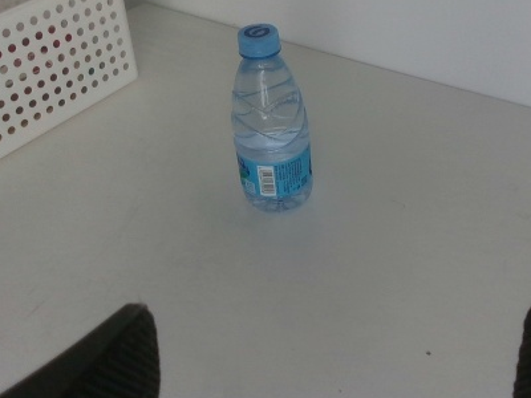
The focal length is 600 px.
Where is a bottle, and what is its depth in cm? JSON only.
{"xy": [268, 106], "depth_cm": 47.5}
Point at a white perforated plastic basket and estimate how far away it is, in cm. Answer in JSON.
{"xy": [8, 52], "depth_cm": 58.6}
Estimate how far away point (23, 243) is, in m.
0.535
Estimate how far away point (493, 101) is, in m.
0.670
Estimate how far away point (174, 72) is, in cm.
76.2
